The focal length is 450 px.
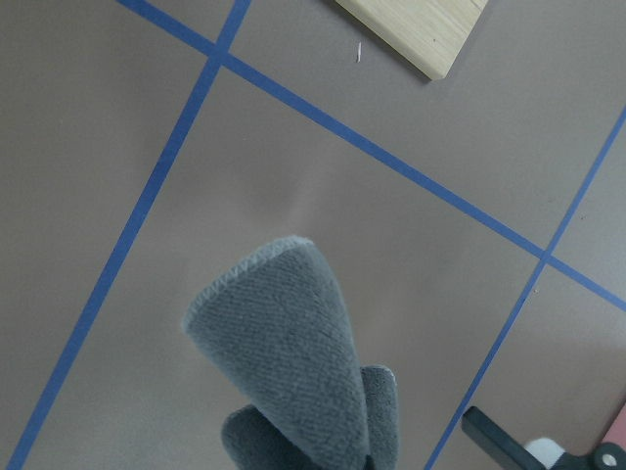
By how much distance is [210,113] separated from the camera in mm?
332

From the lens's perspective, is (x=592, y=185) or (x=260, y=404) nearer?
(x=260, y=404)

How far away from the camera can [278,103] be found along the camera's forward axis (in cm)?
34.8

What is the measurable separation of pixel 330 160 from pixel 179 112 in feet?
0.402

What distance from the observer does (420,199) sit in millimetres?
415

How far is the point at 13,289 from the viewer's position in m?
0.314

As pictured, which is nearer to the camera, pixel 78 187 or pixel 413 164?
pixel 78 187

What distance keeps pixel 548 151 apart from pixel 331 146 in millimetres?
236

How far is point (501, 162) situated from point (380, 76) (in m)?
0.154

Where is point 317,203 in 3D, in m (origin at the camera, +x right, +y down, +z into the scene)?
(0.003, -0.029, 0.380)

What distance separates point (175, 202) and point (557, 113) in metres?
0.372

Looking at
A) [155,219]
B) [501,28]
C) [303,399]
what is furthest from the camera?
[501,28]

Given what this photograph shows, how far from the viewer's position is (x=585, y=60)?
1.459 ft

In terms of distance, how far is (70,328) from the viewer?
0.334 metres

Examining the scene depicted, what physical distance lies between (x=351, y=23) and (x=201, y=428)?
0.356m

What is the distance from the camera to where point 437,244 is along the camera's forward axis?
1.424 ft

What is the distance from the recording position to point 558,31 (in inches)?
16.73

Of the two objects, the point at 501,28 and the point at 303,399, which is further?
the point at 501,28

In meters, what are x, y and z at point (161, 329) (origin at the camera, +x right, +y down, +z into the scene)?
(-0.119, 0.072, 0.358)

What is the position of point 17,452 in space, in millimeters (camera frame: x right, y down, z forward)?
(-224, 163, 342)

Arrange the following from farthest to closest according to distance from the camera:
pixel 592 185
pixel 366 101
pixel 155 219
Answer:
pixel 592 185 → pixel 366 101 → pixel 155 219

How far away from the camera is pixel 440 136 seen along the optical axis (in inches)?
16.00

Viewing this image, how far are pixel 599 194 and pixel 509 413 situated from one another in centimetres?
26.9
